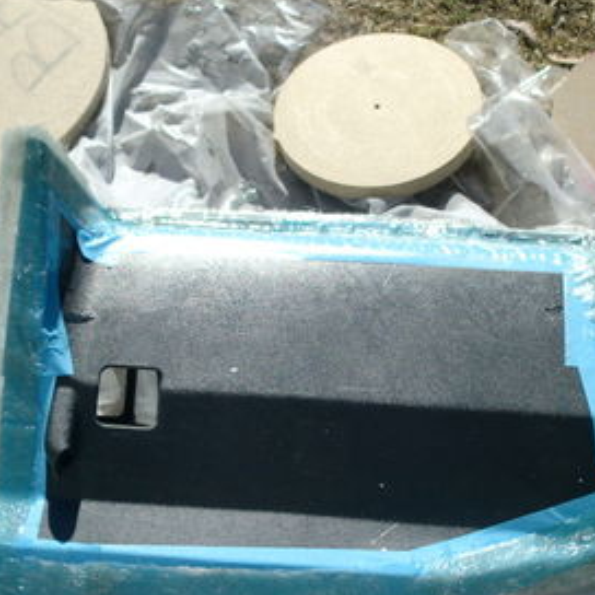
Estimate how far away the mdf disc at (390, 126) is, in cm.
150.5
